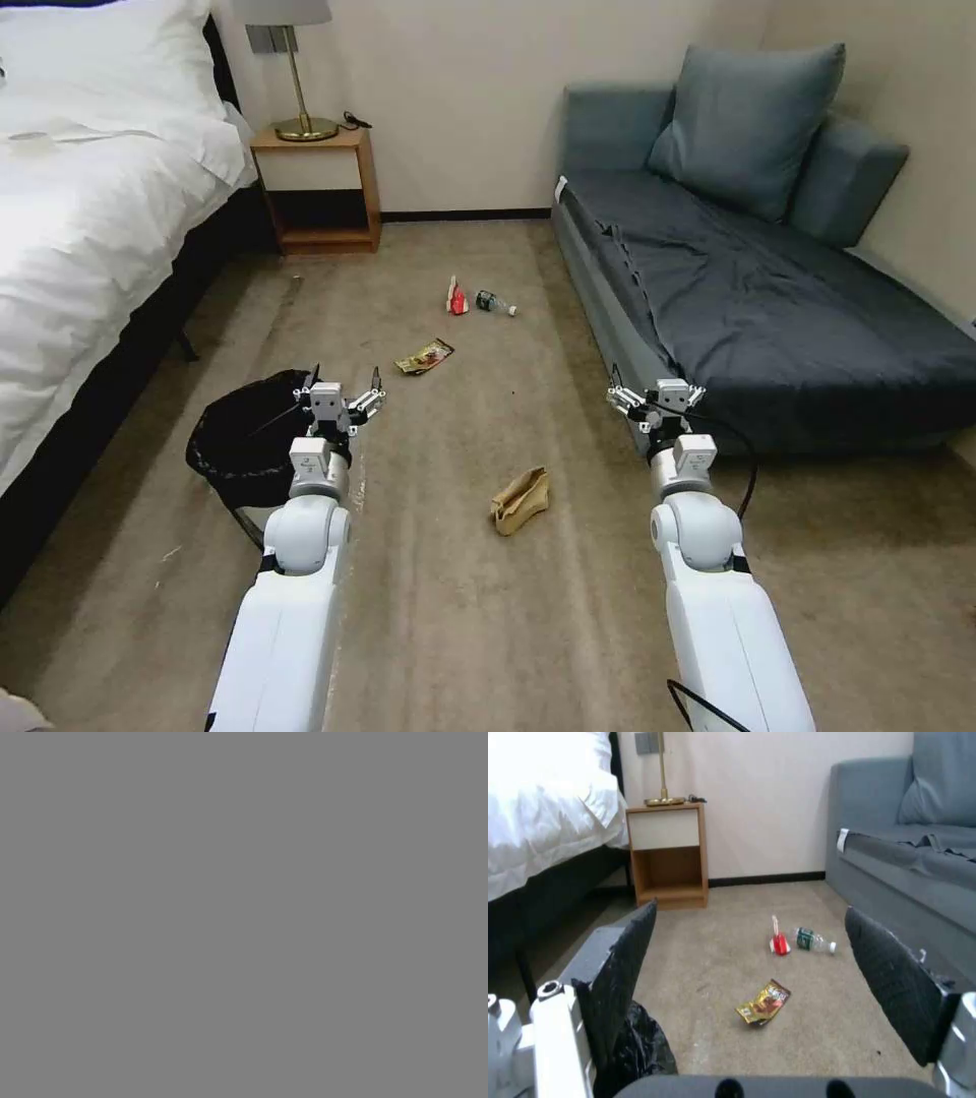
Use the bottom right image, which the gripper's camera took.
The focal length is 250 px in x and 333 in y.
Q1. What's the distance from my viewpoint to the gold-brown snack wrapper seen at (764, 1001), in cm?
A1. 78.3

Q2. Guess how far the red-and-white packet seen at (778, 938) is from the lens. Answer in cm.
A2. 104.6

Q3. The spot at (913, 914) or the spot at (951, 1068), farther from camera?
A3. spot at (913, 914)

Q4. distance camera the spot at (614, 825)
Answer in cm.
A4. 112.7

Q5. How much depth separates the spot at (591, 792) from the spot at (754, 842), in cm?
A5. 70.0

Q6. Need the closer of the spot at (745, 836) and the spot at (671, 821) to the camera.
A6. spot at (671, 821)

Q7. What is the distance between the red-and-white packet seen at (778, 938) and the gold-brown snack wrapper seen at (764, 1001), measured point to point, in cm?
A7. 30.9

